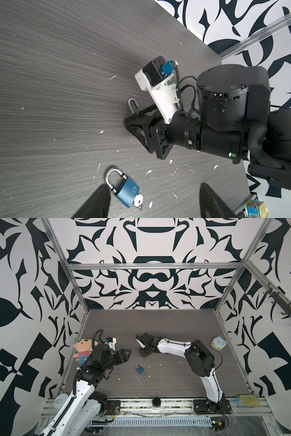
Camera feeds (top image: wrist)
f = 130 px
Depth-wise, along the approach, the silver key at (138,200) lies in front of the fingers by 0.107 meters.
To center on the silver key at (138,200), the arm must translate left.
